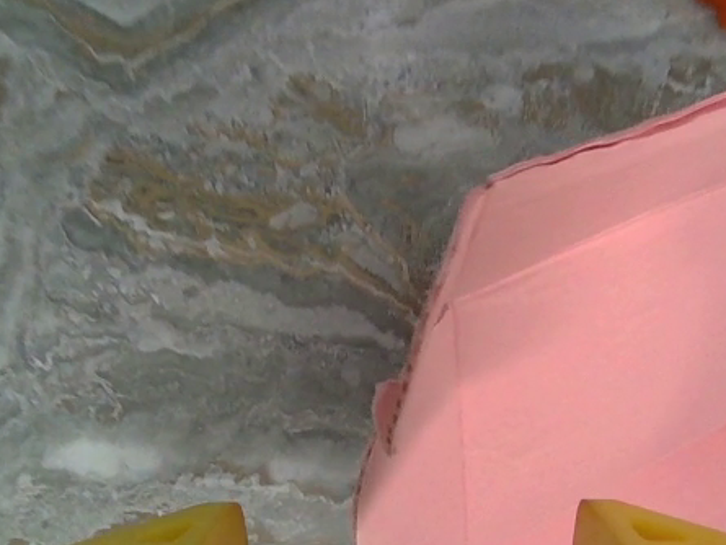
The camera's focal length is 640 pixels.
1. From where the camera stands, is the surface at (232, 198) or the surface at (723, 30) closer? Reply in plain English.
Comparing how far the surface at (232, 198) and the surface at (723, 30) are from the camera, the nearer is the surface at (232, 198).
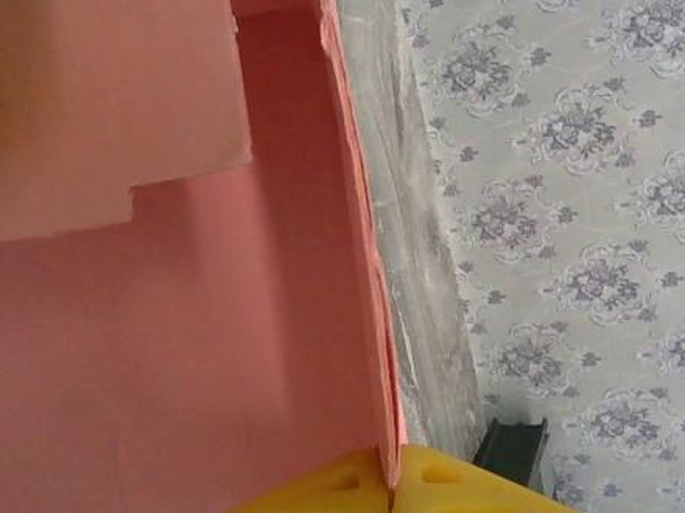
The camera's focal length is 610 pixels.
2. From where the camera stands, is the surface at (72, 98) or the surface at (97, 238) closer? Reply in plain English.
Comparing how far the surface at (72, 98) and the surface at (97, 238) are from the camera, the nearer is the surface at (72, 98).
